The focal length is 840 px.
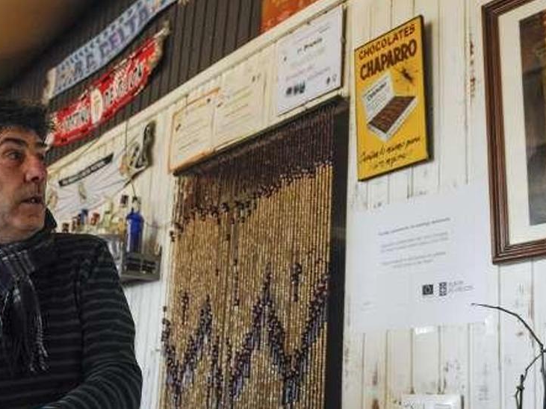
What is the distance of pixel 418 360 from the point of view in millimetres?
2093

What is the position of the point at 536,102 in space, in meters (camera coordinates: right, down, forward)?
(0.60, -0.23, 1.94)

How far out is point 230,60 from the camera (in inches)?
127

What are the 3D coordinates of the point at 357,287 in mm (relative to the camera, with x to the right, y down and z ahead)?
(235, 232, 2342)

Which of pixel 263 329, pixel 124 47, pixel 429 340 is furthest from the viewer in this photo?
pixel 124 47

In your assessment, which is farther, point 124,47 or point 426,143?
point 124,47

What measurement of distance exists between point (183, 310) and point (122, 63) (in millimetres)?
1496

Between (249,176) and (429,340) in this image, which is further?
(249,176)

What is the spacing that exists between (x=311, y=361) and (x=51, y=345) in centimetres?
117

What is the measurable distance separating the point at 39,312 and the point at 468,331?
3.45 ft

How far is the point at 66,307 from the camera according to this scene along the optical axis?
1404mm

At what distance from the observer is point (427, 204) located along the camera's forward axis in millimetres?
2169

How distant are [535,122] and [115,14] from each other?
2.86m

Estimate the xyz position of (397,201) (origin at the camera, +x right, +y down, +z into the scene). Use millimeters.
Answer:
(336, -7, 2274)

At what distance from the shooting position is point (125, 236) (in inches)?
136

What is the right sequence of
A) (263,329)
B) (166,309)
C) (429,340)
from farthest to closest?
(166,309) > (263,329) > (429,340)

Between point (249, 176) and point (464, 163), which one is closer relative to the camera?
point (464, 163)

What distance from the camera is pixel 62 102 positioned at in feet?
15.7

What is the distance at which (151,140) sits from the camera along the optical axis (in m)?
3.66

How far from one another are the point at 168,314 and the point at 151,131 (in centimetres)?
87

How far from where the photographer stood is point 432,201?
7.08 ft

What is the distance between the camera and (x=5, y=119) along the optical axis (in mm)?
1494

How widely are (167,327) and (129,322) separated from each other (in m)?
1.82
